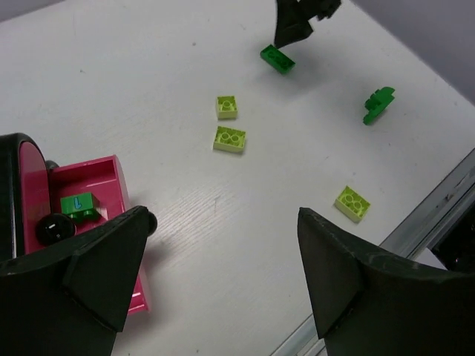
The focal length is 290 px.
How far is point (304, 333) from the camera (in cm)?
38.7
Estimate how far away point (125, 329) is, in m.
0.36
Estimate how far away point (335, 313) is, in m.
0.09
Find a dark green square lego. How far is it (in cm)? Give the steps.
Location: (79, 207)
Endpoints: (78, 194), (82, 220)
Size in the image = √((82 - 78)² + (220 - 194)²) = 26 px
Actual size ≈ 3.0 cm
Distance from the camera = focal length · actual size / size in the image = 290 · 3.0 / 26 = 33.5 cm
